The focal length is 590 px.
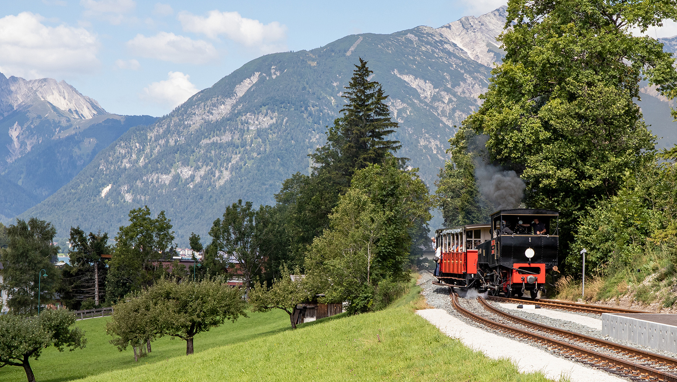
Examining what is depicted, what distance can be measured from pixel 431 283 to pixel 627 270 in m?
22.9

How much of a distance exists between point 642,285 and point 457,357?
1515cm

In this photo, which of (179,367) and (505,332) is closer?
(505,332)

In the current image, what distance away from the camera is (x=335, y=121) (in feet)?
231

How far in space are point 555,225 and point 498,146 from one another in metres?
9.72

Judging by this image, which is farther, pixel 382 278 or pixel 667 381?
pixel 382 278

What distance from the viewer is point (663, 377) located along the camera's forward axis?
12227mm

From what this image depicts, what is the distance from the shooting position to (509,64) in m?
40.8

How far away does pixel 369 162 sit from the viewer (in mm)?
64777

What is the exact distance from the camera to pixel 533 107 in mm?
39980

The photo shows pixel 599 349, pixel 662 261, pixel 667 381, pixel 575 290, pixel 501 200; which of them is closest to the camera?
pixel 667 381

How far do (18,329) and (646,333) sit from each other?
38.6 m

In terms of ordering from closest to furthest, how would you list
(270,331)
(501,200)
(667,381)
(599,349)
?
(667,381) → (599,349) → (501,200) → (270,331)

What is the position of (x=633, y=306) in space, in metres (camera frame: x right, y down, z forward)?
(12.84, 5.04, 26.35)

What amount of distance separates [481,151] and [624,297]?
757 inches

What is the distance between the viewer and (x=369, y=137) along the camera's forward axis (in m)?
67.5

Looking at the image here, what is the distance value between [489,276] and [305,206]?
151ft

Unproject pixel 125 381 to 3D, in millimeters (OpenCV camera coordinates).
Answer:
(-9719, 8702, 26791)

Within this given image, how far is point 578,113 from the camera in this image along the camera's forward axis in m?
36.1

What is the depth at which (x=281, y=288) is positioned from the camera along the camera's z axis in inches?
2217

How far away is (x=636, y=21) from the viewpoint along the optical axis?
36.8m

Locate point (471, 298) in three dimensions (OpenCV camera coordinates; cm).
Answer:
(763, 619, 3436)

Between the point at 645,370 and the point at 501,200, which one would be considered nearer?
the point at 645,370
